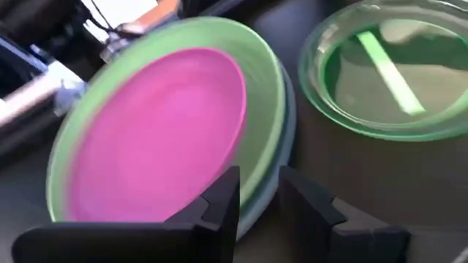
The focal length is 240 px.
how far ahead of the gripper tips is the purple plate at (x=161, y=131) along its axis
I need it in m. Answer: 0.136
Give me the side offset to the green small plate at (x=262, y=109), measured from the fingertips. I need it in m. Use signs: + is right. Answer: +0.011
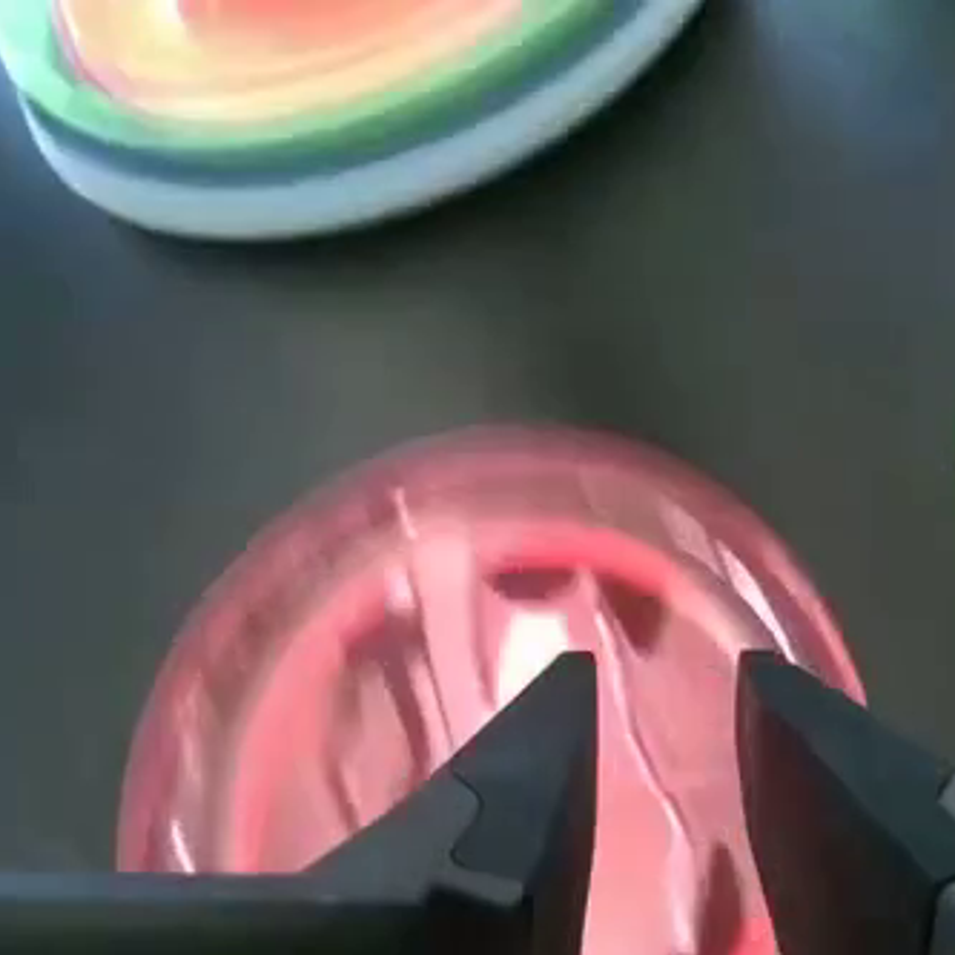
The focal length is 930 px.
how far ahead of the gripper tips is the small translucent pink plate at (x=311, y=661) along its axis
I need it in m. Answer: 0.110
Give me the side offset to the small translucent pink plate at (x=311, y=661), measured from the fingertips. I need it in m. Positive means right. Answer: -0.077
